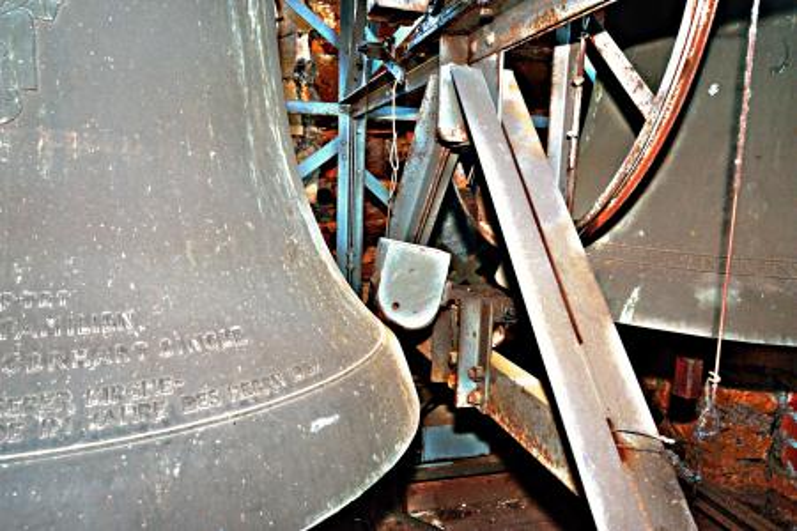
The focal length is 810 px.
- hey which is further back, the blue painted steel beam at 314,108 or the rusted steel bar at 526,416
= blue painted steel beam
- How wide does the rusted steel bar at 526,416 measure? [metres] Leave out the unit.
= 0.11
